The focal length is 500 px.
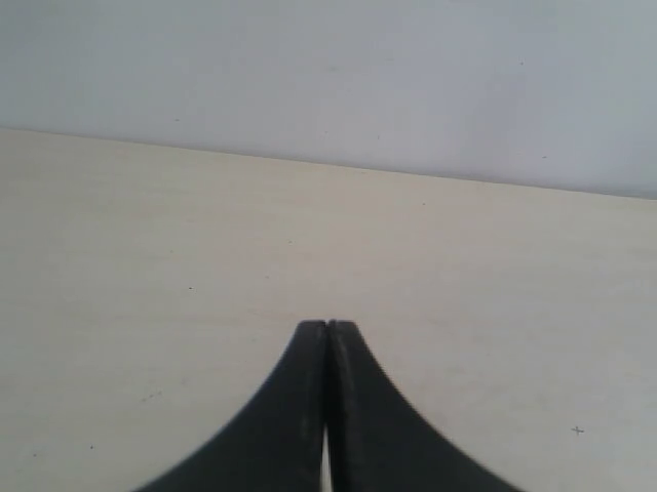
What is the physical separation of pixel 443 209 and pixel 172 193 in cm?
32.2

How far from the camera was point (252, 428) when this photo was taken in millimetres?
73

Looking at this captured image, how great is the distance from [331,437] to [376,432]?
0.030 metres

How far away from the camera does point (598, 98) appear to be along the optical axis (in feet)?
2.192

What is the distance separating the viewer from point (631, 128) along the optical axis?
2.318ft

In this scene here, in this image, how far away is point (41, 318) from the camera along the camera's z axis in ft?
1.232

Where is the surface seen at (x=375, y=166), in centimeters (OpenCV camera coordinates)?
(6.6, -7.7, 68.1)

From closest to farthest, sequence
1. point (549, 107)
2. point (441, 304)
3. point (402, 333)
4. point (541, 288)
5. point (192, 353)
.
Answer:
1. point (192, 353)
2. point (402, 333)
3. point (441, 304)
4. point (541, 288)
5. point (549, 107)

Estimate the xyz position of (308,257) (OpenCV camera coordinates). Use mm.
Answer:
(-18, 34, 496)

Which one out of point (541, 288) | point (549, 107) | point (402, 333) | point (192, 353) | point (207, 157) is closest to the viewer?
point (192, 353)

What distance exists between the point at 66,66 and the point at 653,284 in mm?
695

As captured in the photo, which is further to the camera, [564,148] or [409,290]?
[564,148]

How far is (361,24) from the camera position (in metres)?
0.558

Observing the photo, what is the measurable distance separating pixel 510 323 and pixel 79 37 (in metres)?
0.516

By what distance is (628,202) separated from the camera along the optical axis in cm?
75.8

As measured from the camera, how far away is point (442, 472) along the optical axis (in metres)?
0.062

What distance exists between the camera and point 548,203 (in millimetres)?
704

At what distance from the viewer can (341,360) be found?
9.5cm

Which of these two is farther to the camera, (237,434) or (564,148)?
(564,148)

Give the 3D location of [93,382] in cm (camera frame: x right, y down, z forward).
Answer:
(-15.6, 10.7, 34.2)

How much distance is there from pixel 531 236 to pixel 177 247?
1.367 ft

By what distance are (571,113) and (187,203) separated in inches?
19.99

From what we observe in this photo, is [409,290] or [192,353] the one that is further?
[409,290]
